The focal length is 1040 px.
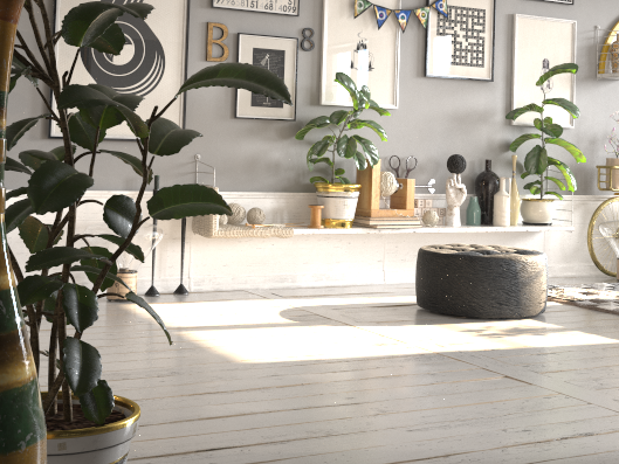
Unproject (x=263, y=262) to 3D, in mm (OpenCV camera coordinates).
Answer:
(-283, 184, 6526)

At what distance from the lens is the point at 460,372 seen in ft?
13.9

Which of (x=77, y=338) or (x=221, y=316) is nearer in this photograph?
(x=77, y=338)

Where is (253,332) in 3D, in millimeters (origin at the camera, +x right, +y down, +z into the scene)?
(-263, 467, 4975)

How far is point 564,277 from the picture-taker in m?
7.59

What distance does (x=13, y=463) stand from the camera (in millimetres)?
1555

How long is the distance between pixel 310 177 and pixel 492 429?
345 cm

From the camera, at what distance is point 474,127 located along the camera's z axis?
7.21m

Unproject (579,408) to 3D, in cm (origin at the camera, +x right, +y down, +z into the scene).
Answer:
(94, 61, 368)

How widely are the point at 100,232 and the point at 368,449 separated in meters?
2.91

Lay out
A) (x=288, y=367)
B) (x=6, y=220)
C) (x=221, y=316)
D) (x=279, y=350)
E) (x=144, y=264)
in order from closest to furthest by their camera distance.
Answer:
(x=6, y=220) → (x=288, y=367) → (x=279, y=350) → (x=221, y=316) → (x=144, y=264)

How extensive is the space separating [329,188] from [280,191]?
1.13 ft

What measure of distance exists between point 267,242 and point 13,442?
16.3 ft

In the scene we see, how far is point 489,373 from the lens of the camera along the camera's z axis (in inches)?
166

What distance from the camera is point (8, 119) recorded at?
5720 millimetres

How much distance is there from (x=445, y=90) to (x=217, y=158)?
1757mm

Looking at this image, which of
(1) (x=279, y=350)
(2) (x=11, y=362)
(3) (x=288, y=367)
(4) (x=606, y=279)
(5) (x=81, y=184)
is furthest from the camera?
(4) (x=606, y=279)

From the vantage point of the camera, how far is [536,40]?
7380 millimetres

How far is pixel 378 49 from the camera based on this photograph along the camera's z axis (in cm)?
677

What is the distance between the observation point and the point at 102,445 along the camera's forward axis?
217cm

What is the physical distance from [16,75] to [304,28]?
4.58 meters

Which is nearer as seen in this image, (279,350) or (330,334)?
(279,350)

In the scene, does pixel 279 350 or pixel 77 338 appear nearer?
pixel 77 338
